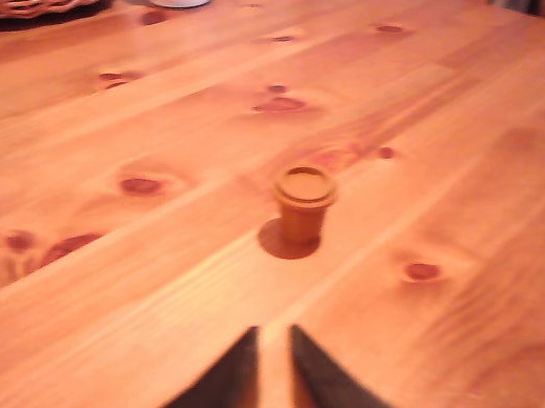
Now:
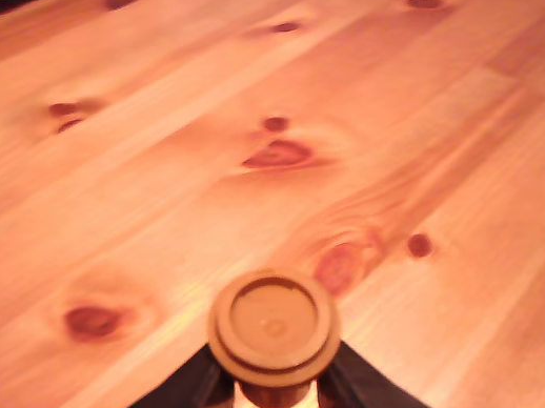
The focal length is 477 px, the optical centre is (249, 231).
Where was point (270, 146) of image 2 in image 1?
[273, 100]
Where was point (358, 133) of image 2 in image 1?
[339, 95]
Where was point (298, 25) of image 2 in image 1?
[292, 38]
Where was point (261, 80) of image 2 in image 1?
[264, 65]
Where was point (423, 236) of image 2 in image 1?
[389, 148]
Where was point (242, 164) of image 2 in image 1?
[252, 109]
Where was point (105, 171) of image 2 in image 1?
[145, 109]
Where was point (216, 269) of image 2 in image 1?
[233, 161]
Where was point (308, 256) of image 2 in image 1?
[304, 156]
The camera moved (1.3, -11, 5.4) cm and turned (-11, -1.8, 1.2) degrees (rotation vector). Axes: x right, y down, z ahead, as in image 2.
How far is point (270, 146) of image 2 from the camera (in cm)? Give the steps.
Match in image 1: (273, 100)
Lens distortion: small
With the camera's turn undone = (273, 100) rotated by (11, 1.8, -1.2) degrees = (287, -6)
Parallax in y = -6 - 146 = -152 px
Pixels from centre = -6 - 231 = -237 px
Depth = (focal length × move down - pixels from centre × move ahead) / parallax = (477 × (-11) - (-237) × 5.4) / (-152) = (-5247 - (-1279.8)) / (-152) = -3967.2 / (-152) = 26.1 cm
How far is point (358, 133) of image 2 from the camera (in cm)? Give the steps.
Match in image 1: (339, 95)
Lens distortion: small
With the camera's turn undone = (339, 95) rotated by (11, 1.8, -1.2) degrees = (358, -15)
Parallax in y = -15 - 133 = -148 px
Pixels from centre = -15 - 231 = -246 px
Depth = (focal length × move down - pixels from centre × move ahead) / parallax = (477 × (-11) - (-246) × 5.4) / (-148) = (-5247 - (-1328.4)) / (-148) = -3918.6 / (-148) = 26.5 cm
